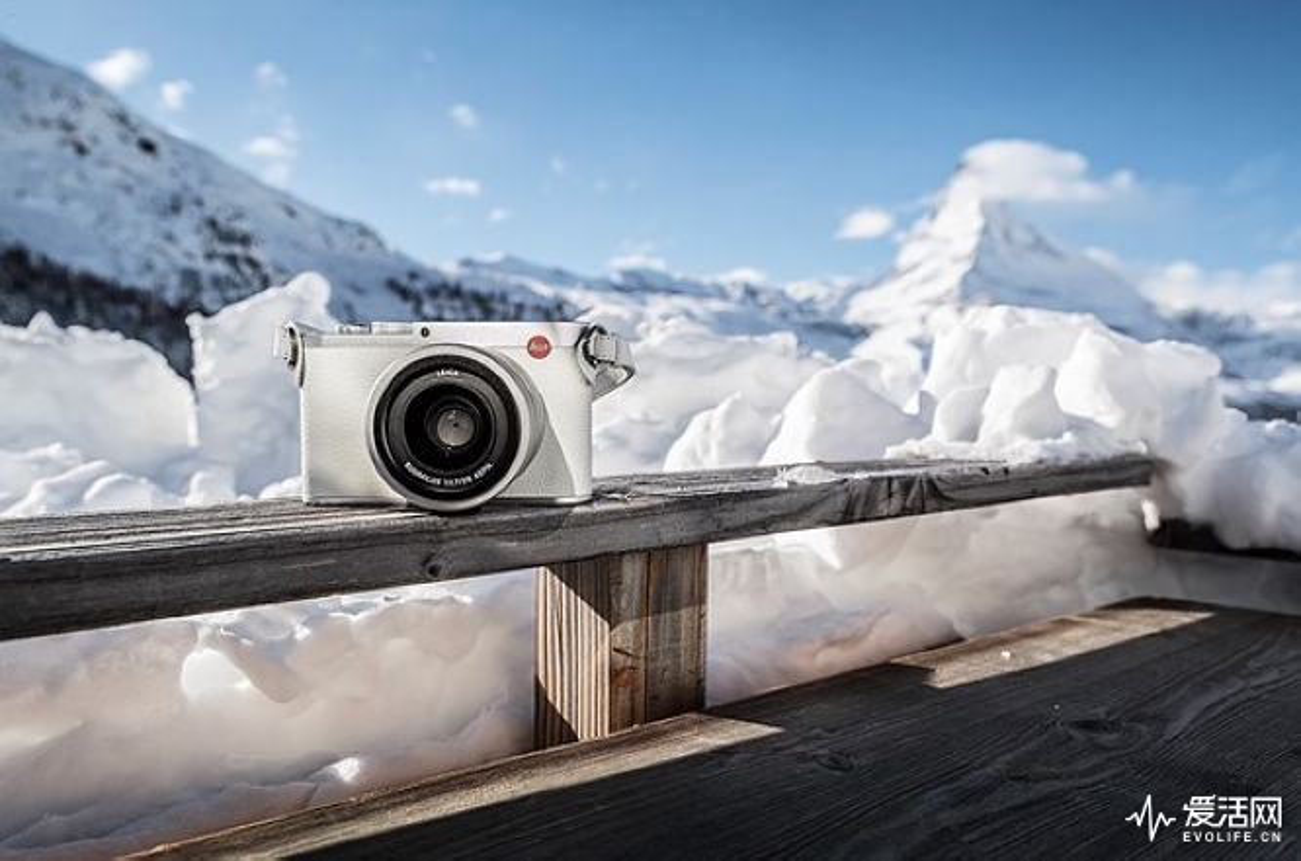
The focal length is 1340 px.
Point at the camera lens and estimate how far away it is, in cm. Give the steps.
Pixel: (452, 428)
Endpoints: (372, 444), (534, 409)
Span in pixels = √((534 − 372)² + (444 − 409)²) = 166 px
Real span ≈ 6.9 cm
Distance = focal length × real span / span in pixels = 1340 × 6.9 / 166 = 55.7 cm
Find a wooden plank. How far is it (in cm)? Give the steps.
Pixel: (620, 643)
Endpoints: (540, 746), (698, 545)
Span in pixels = √((698 − 540)² + (746 − 545)²) = 256 px
Real span ≈ 12.0 cm
Distance = focal length × real span / span in pixels = 1340 × 12.0 / 256 = 62.8 cm
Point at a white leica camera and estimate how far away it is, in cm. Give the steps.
Pixel: (448, 409)
Endpoints: (303, 416), (631, 373)
Span in pixels = √((631 − 303)² + (416 − 373)²) = 331 px
Real span ≈ 13.9 cm
Distance = focal length × real span / span in pixels = 1340 × 13.9 / 331 = 56.3 cm
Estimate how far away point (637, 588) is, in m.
0.62
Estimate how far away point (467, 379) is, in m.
0.55
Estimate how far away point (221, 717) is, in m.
0.62
